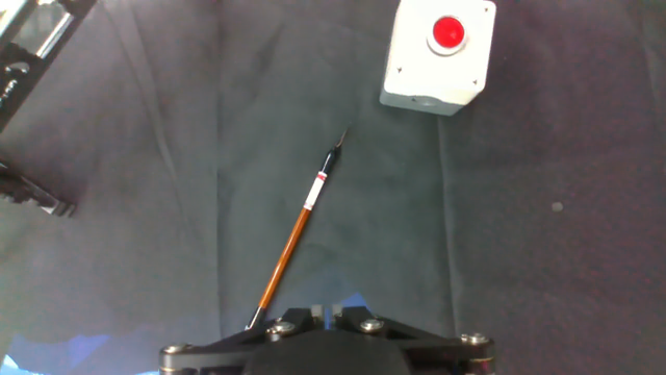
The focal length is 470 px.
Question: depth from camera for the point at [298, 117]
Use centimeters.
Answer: approx. 45.0 cm

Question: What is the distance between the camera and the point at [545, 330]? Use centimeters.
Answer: approx. 43.5 cm

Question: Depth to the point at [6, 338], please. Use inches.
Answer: approx. 16.5 in

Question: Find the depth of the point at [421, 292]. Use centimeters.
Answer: approx. 43.5 cm

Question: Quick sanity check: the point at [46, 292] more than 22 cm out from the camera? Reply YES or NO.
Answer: YES

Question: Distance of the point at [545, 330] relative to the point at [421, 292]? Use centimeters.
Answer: approx. 11.9 cm

